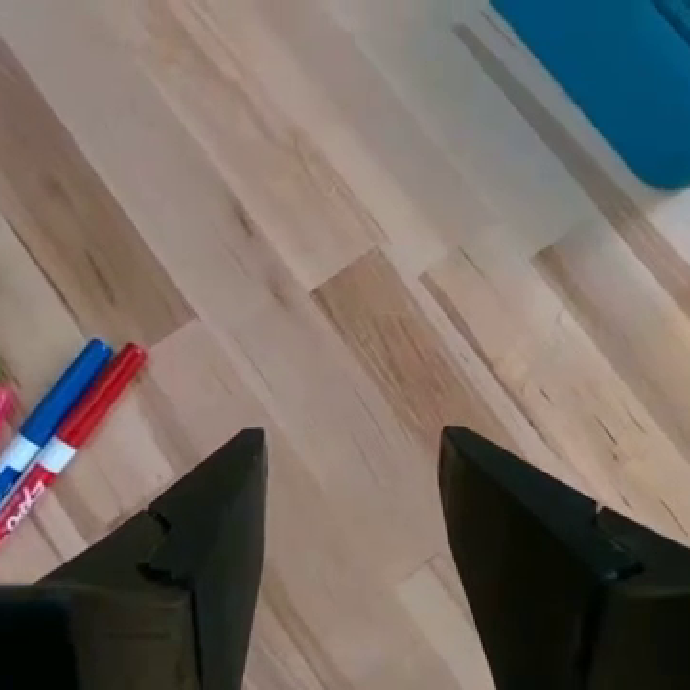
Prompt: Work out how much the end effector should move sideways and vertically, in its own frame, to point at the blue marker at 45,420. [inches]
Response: left 4.4, then down 2.3

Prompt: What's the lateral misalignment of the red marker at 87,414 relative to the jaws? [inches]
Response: left 3.7

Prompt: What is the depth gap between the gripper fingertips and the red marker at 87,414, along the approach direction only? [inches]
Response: 5.0

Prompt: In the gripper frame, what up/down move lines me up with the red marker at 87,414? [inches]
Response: down 2.3

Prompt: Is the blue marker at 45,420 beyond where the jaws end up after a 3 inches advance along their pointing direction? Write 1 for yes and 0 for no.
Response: 1

